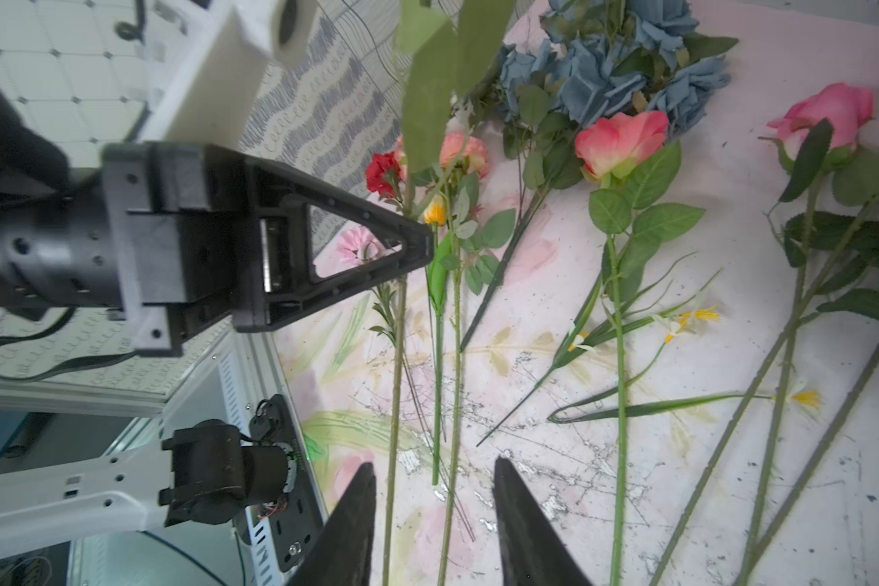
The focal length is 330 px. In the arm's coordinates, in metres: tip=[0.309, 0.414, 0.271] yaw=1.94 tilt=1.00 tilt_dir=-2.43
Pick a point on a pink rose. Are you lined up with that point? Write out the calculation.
Pink rose: pixel (621, 141)
Spot straight below the gripper: (562, 469)
Error right in the picture ≈ 0.103 m
Error up in the picture ≈ 0.255 m
Picture right, in the arm's axes = (cos(yaw), sin(yaw)) = (cos(1.94), sin(1.94)) = (-0.361, 0.933)
Picture up, in the arm's axes = (-sin(yaw), cos(yaw)) = (-0.933, -0.361)
Move = error right × picture right + error up × picture up = 0.103 × (-0.361, 0.933) + 0.255 × (-0.933, -0.361) = (-0.275, 0.004) m
New position = tip + move = (0.309, 0.414) + (-0.275, 0.004) = (0.034, 0.418) m
Distance to move = √((-0.275)² + 0.004²) = 0.275 m
Lined up (within 0.02 m)? 0.275 ≥ 0.02, so no
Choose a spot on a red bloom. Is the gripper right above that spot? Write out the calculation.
Red bloom: pixel (383, 164)
Spot straight below the gripper: (562, 469)
Error right in the picture ≈ -0.178 m
Error up in the picture ≈ 0.366 m
Picture right, in the arm's axes = (cos(yaw), sin(yaw)) = (cos(1.94), sin(1.94)) = (-0.361, 0.933)
Picture up, in the arm's axes = (-sin(yaw), cos(yaw)) = (-0.933, -0.361)
Move = error right × picture right + error up × picture up = -0.178 × (-0.361, 0.933) + 0.366 × (-0.933, -0.361) = (-0.277, -0.298) m
New position = tip + move = (0.309, 0.414) + (-0.277, -0.298) = (0.032, 0.116) m
Distance to move = √((-0.277)² + (-0.298)²) = 0.407 m
Lined up (within 0.02 m)? 0.407 ≥ 0.02, so no
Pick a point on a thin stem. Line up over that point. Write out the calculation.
Thin stem: pixel (772, 355)
Spot straight below the gripper: (562, 469)
Error right in the picture ≈ 0.160 m
Error up in the picture ≈ 0.071 m
Picture right, in the arm's axes = (cos(yaw), sin(yaw)) = (cos(1.94), sin(1.94)) = (-0.361, 0.933)
Picture up, in the arm's axes = (-sin(yaw), cos(yaw)) = (-0.933, -0.361)
Move = error right × picture right + error up × picture up = 0.160 × (-0.361, 0.933) + 0.071 × (-0.933, -0.361) = (-0.124, 0.124) m
New position = tip + move = (0.309, 0.414) + (-0.124, 0.124) = (0.185, 0.538) m
Distance to move = √((-0.124)² + 0.124²) = 0.175 m
Already lined up (within 0.02 m)? 0.175 ≥ 0.02, so no
